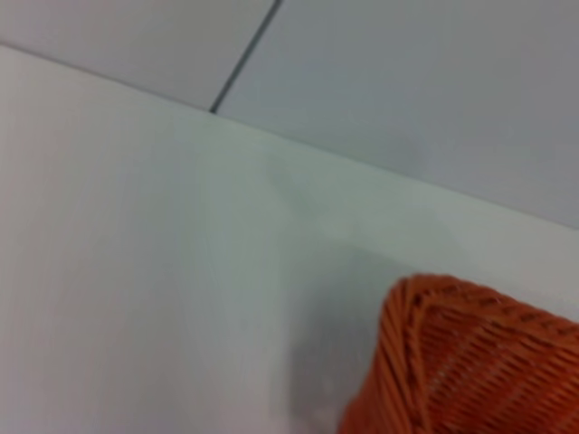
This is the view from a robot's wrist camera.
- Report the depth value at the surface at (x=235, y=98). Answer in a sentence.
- The camera's distance to the surface at (x=235, y=98) comes out to 38.7 cm.
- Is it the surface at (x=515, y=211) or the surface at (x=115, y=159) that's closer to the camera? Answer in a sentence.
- Weighing the surface at (x=515, y=211) against the surface at (x=115, y=159) for camera distance, the nearer is the surface at (x=115, y=159).
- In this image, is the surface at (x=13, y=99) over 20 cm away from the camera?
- Yes.
